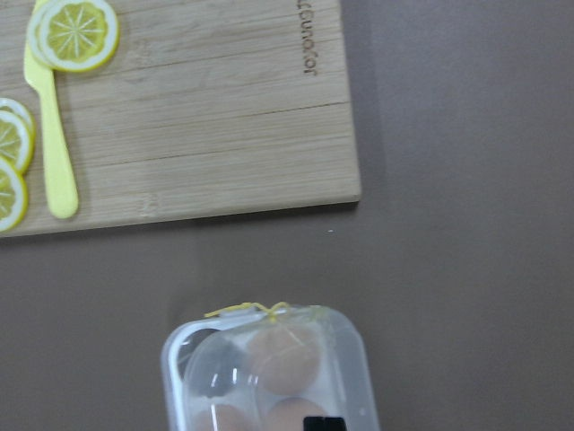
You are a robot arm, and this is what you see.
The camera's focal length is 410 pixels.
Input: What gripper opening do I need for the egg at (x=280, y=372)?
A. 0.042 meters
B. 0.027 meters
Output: A. 0.042 meters
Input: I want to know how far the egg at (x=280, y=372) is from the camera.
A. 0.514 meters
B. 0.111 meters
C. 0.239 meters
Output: C. 0.239 meters
